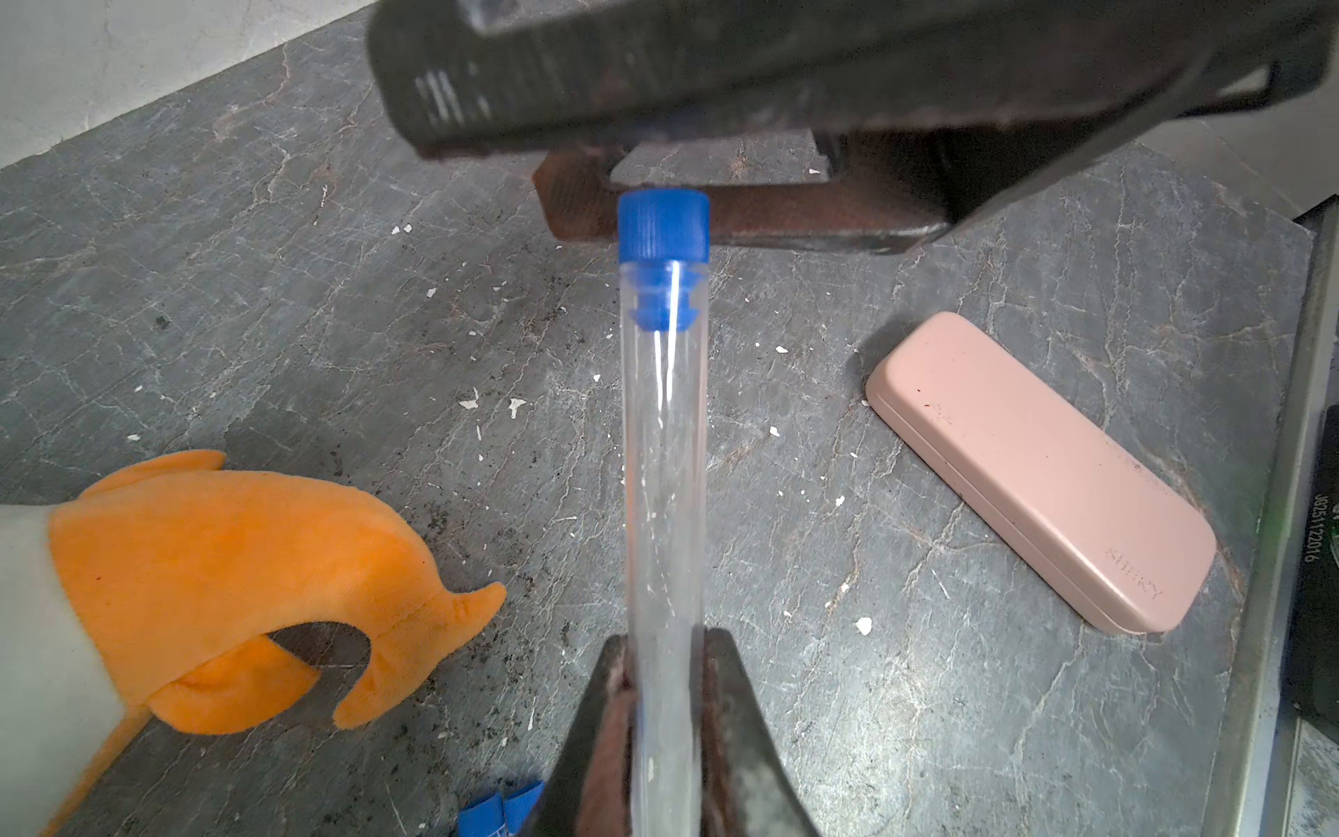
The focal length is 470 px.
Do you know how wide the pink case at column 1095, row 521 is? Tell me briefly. The width across the pink case at column 1095, row 521 works out to 73 mm.
